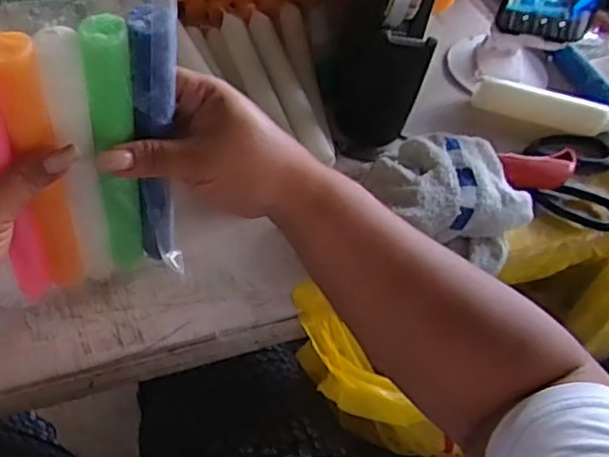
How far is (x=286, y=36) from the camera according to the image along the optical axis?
24.44 inches

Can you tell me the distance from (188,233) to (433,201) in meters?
0.186

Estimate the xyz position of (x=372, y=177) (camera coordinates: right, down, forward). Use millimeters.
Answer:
(48, -38, 505)

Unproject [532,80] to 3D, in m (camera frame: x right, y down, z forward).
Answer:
(0.209, -0.139, 0.655)

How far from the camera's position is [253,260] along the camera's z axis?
1.538 feet

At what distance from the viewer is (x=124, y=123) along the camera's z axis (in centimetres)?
30.9

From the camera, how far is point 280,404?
0.549m

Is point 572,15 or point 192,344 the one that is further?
point 572,15

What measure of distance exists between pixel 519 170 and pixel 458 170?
0.336 ft

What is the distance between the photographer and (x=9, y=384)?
0.373 meters

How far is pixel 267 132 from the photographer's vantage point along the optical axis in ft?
1.111

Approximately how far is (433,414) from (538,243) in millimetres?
209

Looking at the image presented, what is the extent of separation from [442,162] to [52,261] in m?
0.305

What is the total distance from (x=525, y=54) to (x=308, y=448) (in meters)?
0.444

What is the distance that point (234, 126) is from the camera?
329 millimetres

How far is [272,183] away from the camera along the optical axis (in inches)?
13.10

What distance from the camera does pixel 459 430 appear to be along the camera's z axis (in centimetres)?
39.1

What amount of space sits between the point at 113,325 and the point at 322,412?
228 mm

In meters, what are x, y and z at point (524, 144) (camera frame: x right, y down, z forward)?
(0.185, -0.072, 0.598)
